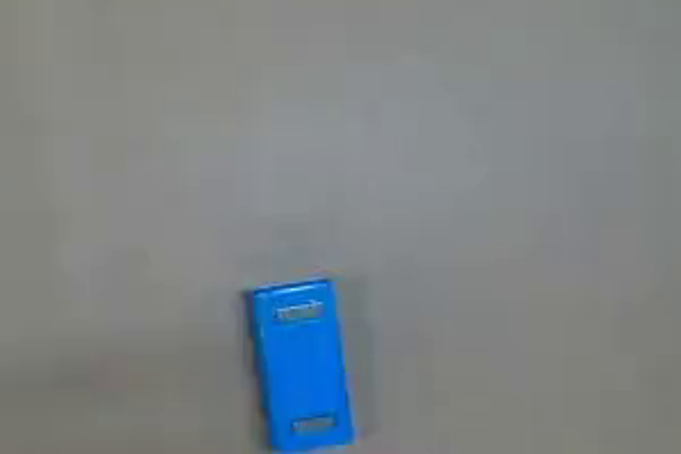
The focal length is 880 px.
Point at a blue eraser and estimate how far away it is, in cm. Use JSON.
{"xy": [293, 314], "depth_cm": 55.6}
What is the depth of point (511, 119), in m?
0.580
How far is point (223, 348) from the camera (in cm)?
58.8
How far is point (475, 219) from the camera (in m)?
0.586
